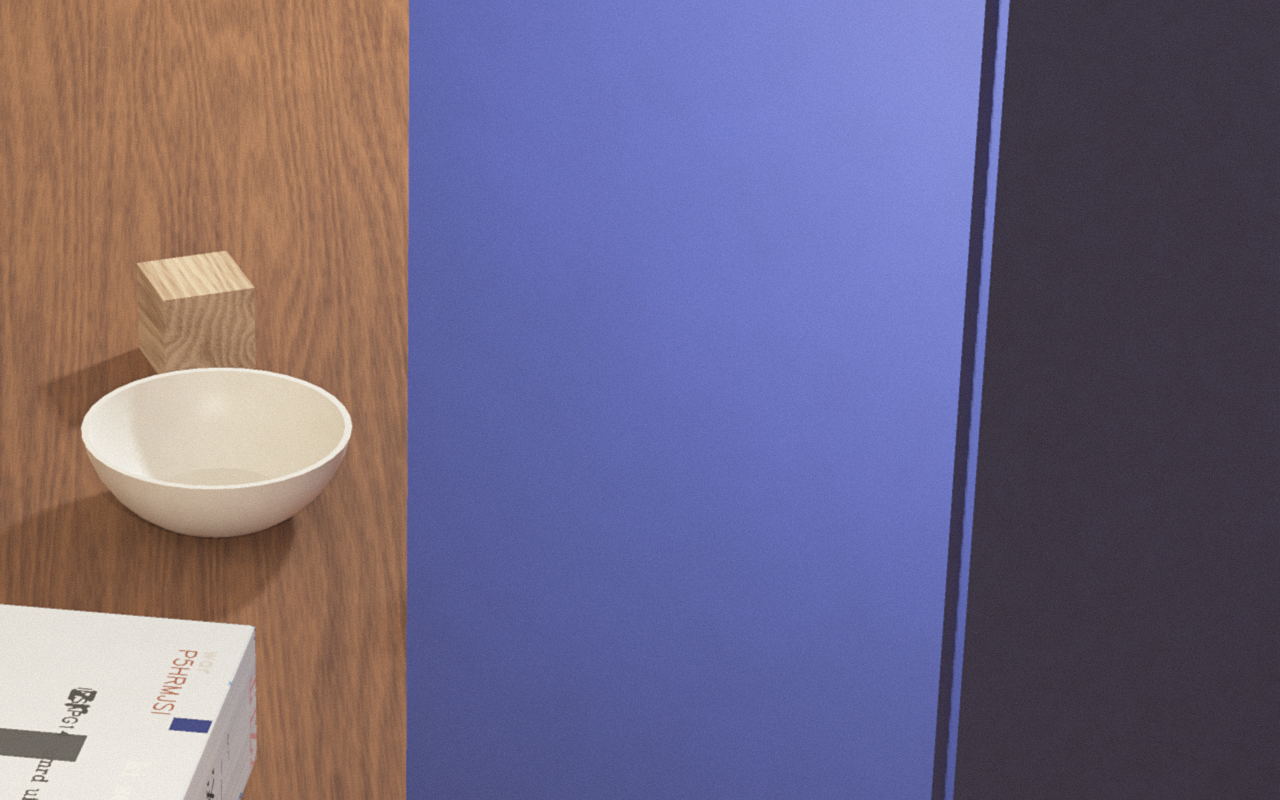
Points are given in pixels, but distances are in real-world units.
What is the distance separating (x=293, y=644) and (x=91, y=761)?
0.723 ft

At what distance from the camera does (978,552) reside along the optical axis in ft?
4.562

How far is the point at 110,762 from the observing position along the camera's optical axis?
1.611 meters

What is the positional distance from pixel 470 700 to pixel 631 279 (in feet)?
0.653

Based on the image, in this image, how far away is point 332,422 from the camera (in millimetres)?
1935

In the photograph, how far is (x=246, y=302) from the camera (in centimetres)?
203.8

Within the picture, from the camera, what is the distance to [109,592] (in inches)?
73.12

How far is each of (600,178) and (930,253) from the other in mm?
131

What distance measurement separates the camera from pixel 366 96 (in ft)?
7.785

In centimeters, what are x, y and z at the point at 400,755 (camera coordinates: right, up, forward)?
(-9.8, -14.5, 174.2)

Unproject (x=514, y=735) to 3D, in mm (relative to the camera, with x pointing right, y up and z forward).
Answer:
(-45, -121, 1533)

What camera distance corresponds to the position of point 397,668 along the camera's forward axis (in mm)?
1805

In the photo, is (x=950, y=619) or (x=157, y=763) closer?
(x=950, y=619)

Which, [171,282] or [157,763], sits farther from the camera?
[171,282]

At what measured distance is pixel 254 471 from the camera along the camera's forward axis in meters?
1.953

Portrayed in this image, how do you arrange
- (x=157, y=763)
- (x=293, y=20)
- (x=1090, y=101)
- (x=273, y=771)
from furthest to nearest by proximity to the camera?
(x=293, y=20), (x=273, y=771), (x=157, y=763), (x=1090, y=101)

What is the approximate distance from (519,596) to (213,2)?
1.054m
